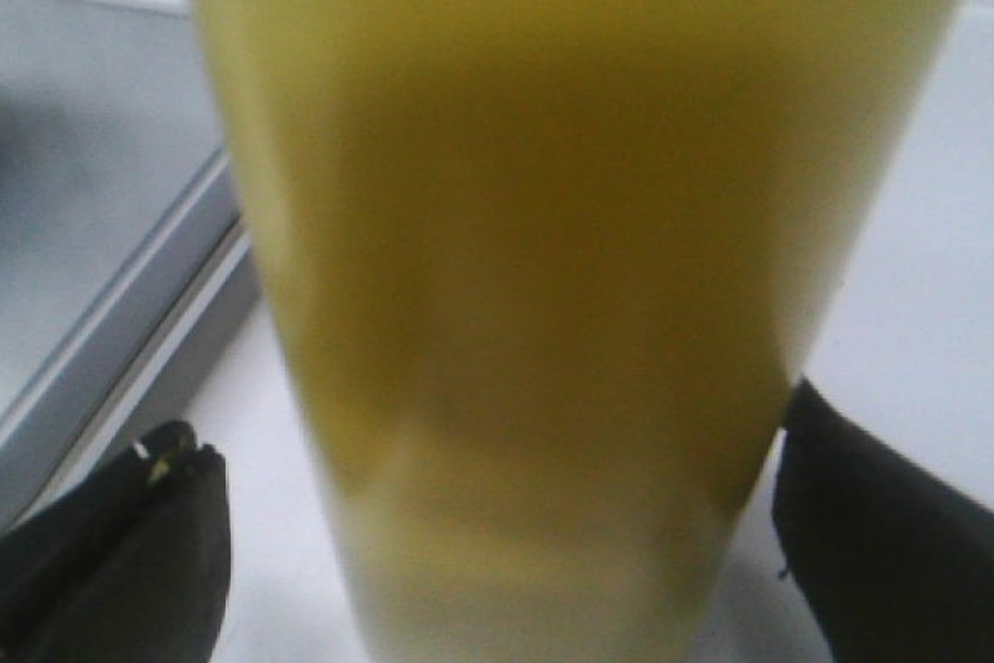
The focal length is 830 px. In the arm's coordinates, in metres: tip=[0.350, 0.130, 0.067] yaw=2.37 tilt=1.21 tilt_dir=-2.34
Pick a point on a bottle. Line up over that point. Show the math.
Bottle: at (536, 200)
Spot straight below the gripper: (503, 650)
Gap right in the picture ~ 0.003 m
Gap up in the picture ~ -0.016 m, ignoring height (the point only appears above the landing spot because of the viewpoint)
Picture right, in the arm's axes = (cos(yaw), sin(yaw)) = (cos(2.37), sin(2.37)) = (-0.717, 0.697)
Picture up, in the arm's axes = (-sin(yaw), cos(yaw)) = (-0.697, -0.717)
Move = gap right * picture right + gap up * picture up = 0.003 * (-0.717, 0.697) + (-0.016) * (-0.697, -0.717) = (0.009, 0.014) m
Target = tip + move = (0.350, 0.130) + (0.009, 0.014) = (0.359, 0.144) m
Length of the move = sqrt(0.009**2 + 0.014**2) = 0.017 m
Lined up to begin with (within 0.02 m)? 0.017 < 0.02, so yes
